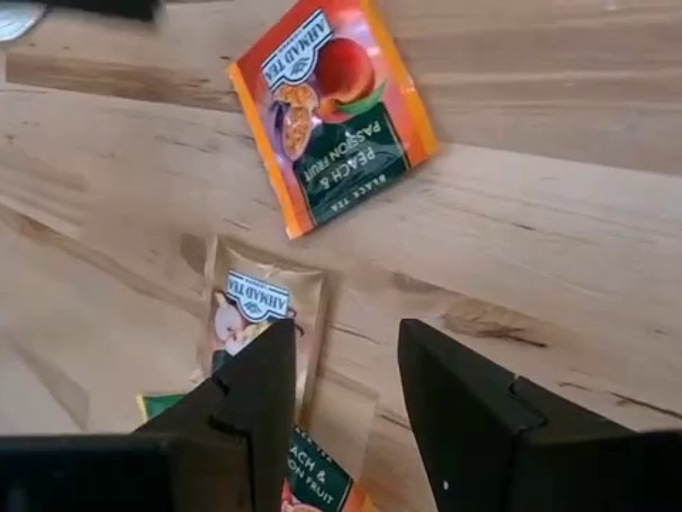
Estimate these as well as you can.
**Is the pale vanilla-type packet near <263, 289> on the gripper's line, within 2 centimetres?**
nope

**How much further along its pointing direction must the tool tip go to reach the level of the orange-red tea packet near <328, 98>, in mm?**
approximately 69 millimetres

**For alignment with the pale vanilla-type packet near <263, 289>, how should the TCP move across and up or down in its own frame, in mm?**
left by 29 millimetres; down by 20 millimetres

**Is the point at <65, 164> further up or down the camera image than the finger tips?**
up

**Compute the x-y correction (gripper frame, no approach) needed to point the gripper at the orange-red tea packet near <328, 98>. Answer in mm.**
left by 4 millimetres; up by 51 millimetres

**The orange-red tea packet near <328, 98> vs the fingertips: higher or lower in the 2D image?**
higher

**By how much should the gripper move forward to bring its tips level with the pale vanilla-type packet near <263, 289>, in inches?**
approximately 2.8 inches

